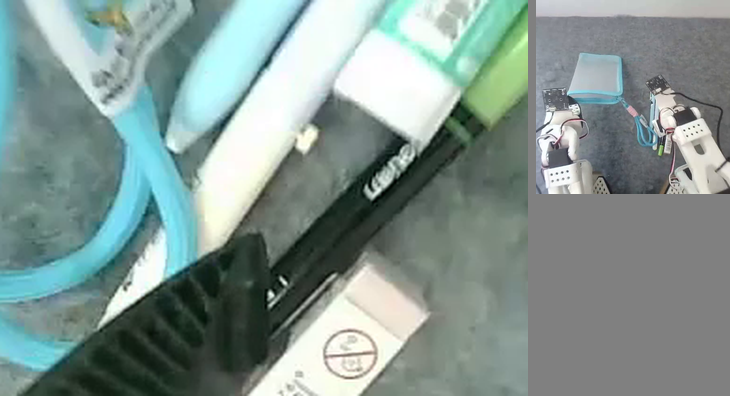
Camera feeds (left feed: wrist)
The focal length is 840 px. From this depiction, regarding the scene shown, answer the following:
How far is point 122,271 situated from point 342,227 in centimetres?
4.5

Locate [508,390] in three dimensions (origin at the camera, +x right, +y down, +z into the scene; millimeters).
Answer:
(49, 39, 171)

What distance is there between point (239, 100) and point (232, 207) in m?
0.02

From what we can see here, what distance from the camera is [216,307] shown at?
0.11 metres

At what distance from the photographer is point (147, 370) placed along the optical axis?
10.1 cm

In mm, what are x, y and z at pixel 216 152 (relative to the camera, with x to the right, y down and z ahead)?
(-9, -8, 156)

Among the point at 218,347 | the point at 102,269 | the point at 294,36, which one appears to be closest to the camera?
the point at 218,347

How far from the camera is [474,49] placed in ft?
0.45

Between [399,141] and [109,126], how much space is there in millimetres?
55

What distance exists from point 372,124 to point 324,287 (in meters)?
0.03

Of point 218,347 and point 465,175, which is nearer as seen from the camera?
point 218,347

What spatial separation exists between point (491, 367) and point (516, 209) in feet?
0.11

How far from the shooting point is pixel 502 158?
0.525ft

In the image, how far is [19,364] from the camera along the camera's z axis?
0.18 metres

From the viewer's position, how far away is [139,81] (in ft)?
0.48

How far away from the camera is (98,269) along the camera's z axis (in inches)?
6.65

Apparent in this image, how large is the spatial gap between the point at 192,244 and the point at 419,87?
5.1cm

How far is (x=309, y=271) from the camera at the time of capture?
0.525ft

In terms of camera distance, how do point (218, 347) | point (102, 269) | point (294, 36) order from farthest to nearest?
point (102, 269) > point (294, 36) > point (218, 347)

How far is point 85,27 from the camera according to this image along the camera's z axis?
13.1cm

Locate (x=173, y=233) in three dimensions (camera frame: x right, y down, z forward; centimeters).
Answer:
(-1.6, 0.6, 15.7)

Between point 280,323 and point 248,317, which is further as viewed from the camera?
point 280,323

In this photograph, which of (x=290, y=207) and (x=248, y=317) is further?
(x=290, y=207)
